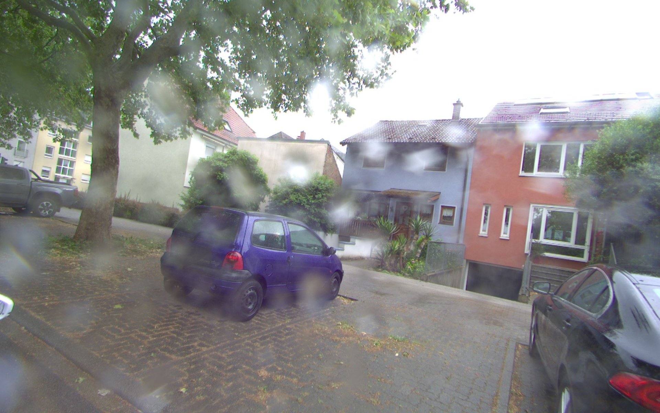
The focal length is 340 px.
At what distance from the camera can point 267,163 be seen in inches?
902

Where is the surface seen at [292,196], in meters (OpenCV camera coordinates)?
(-2.03, -0.97, 17.53)

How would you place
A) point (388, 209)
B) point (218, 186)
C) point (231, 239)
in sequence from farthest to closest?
1. point (388, 209)
2. point (218, 186)
3. point (231, 239)

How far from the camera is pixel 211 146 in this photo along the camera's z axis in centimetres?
2808

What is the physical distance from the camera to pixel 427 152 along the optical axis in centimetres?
1736

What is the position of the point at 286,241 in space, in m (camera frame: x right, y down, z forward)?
(-0.69, 0.38, 5.25)

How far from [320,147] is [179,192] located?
481 inches

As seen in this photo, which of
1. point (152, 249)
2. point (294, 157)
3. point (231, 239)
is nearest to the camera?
point (231, 239)

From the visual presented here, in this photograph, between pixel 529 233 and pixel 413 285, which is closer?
pixel 413 285

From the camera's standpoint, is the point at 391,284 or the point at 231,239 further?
the point at 391,284

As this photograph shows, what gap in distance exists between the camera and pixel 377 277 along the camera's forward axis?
31.9ft

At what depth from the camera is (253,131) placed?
117 ft

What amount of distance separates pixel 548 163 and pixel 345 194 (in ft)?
35.8

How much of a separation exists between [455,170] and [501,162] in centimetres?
199

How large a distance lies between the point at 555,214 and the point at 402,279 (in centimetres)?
863

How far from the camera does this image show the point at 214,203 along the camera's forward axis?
1822 cm

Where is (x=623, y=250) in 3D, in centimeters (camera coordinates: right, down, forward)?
(959, 109, 1114)

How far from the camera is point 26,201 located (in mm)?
12905

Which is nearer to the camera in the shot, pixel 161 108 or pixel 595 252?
pixel 161 108

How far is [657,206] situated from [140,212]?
2002cm

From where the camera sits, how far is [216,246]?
14.7 feet

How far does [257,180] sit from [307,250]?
1305 centimetres

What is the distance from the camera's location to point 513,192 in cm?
1514
